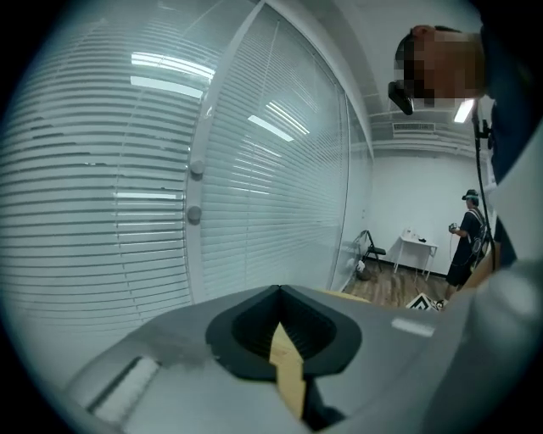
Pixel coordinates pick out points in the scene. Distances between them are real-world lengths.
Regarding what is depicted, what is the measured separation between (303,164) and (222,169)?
36.9 centimetres

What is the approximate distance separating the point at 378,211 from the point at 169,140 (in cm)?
350.7

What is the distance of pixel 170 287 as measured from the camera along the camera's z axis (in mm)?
238

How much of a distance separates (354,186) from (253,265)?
1281 millimetres

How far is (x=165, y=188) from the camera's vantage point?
21.7 centimetres

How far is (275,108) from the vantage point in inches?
15.07

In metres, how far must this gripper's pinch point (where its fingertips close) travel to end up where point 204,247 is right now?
0.263

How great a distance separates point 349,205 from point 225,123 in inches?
46.61

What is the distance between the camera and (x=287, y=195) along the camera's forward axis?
48.9 centimetres

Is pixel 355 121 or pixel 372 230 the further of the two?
pixel 372 230

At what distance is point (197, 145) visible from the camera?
9.60 inches

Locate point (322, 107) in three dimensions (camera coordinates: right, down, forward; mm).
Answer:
(292, -711, 615)

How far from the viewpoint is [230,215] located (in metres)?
0.336

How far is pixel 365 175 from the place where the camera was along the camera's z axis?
1672 mm

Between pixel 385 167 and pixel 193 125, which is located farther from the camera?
pixel 385 167

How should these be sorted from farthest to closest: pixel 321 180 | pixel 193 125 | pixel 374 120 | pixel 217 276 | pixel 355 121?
pixel 374 120 → pixel 355 121 → pixel 321 180 → pixel 217 276 → pixel 193 125

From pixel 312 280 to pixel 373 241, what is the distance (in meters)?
2.765

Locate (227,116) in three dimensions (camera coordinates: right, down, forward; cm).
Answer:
(-13.0, -28.4, 27.9)

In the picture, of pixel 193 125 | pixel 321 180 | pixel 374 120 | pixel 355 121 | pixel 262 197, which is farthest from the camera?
pixel 374 120

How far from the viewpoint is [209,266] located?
307 mm

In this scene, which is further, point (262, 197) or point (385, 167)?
point (385, 167)

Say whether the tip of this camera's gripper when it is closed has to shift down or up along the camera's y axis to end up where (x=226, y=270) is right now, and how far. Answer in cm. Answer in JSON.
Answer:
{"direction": "down", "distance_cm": 9.2}

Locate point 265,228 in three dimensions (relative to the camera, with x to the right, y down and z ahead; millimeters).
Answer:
(-34, 26, 434)

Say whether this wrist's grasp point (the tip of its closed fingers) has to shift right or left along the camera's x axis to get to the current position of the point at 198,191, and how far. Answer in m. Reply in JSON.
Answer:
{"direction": "left", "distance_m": 0.188}

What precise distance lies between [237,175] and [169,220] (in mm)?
204

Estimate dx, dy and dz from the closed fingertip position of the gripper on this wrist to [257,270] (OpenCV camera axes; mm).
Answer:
(-73, 123, 322)

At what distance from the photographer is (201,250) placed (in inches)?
11.40
